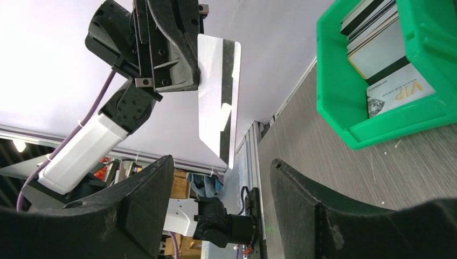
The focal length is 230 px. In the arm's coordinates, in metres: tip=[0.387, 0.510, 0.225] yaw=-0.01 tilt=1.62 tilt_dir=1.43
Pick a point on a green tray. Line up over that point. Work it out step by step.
Green tray: pixel (427, 16)
Spot straight below the gripper: (443, 218)
Error right in the picture ≈ 0.115 m, after correcting for the viewing angle (in raw pixels, the point is left of the landing spot)
Error up in the picture ≈ 0.104 m
Picture right, in the arm's axes = (cos(yaw), sin(yaw)) = (cos(-0.01), sin(-0.01)) = (1.000, -0.010)
Picture up, in the arm's axes = (-sin(yaw), cos(yaw)) = (0.010, 1.000)
Move = error right × picture right + error up × picture up = 0.115 × (1.000, -0.010) + 0.104 × (0.010, 1.000) = (0.116, 0.103) m
Goal = tip + move = (0.387, 0.510) + (0.116, 0.103) = (0.503, 0.613) m
Distance to move = √(0.116² + 0.103²) = 0.155 m
Already lined up (within 0.02 m)? 0.155 ≥ 0.02, so no
